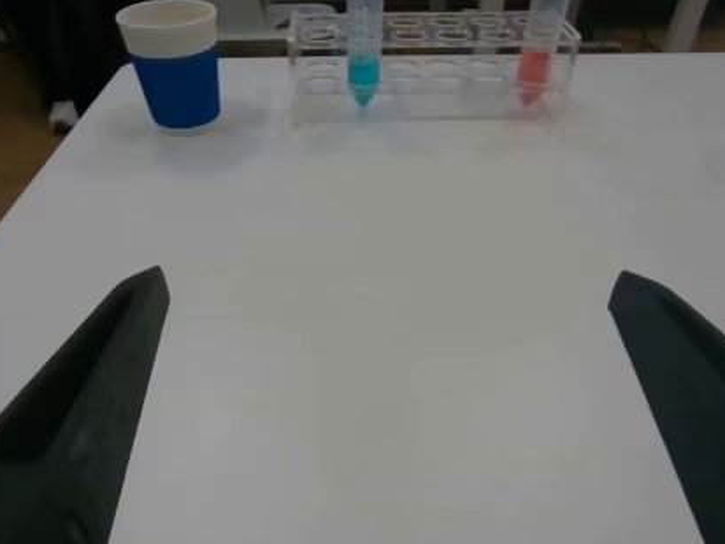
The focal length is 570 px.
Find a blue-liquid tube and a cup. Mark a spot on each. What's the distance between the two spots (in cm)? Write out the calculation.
Blue-liquid tube: pixel (364, 65), depth: about 46.8 cm
Cup: pixel (169, 30), depth: about 41.5 cm
Gap across the image: about 14.5 cm
Depth gap = 46.8 - 41.5 = 5.3 cm
Distance = sqrt(gap across the image^2 + depth gap^2) = sqrt(14.5^2 + 5.3^2) = 15.4 cm
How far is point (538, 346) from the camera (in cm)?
30.5
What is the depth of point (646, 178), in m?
0.430
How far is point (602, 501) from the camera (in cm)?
24.1
